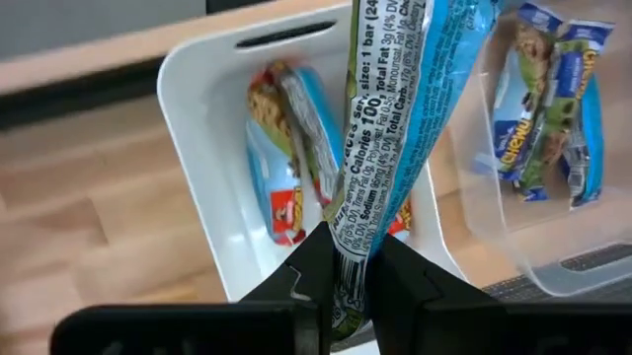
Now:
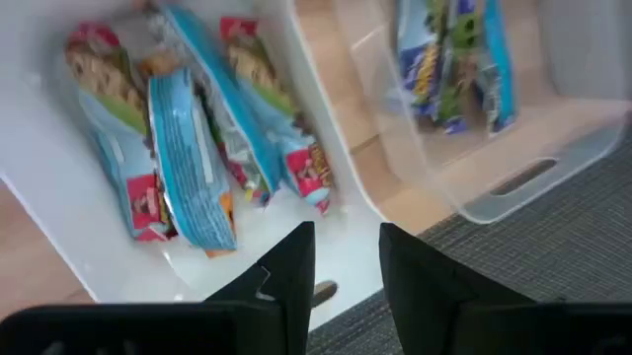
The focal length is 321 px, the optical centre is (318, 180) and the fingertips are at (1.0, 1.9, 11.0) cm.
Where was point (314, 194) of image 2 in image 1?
[397, 235]
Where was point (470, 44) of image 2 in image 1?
[564, 124]
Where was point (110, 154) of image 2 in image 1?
[258, 170]
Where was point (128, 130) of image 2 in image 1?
[276, 153]
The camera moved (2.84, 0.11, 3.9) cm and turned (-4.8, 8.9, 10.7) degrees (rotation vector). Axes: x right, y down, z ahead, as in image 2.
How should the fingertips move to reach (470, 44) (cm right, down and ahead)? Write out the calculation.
Same point in image 1: (564, 124)
Lens distortion: small
Without the rotation = (564, 124) rotated by (4.8, -8.9, -10.7) degrees = (482, 65)
Shift in y = 65 - 44 = 21 px
Pixels from centre = 65 - 180 = -115 px
Depth = (focal length * move down - pixels from centre * move ahead) / shift = (321 * 0.11 - (-115) * 3.9) / 21 = (35.31 - (-448.5)) / 21 = 483.81 / 21 = 23.0 cm
Right of the camera = (x - centre x) * depth / focal length = (470 - 318) * 23.0 / 321 = 10.9 cm
Down from the camera = (y - centre y) * depth / focal length = (44 - 180) * 23.0 / 321 = -9.7 cm
Offset = (right, down, depth) - fingertips = (10.9, -9.7, 23.0) - (1.0, 1.9, 11.0) = (9.9, -11.6, 12.0) cm
If I closed now, would that point be between the fingertips? no
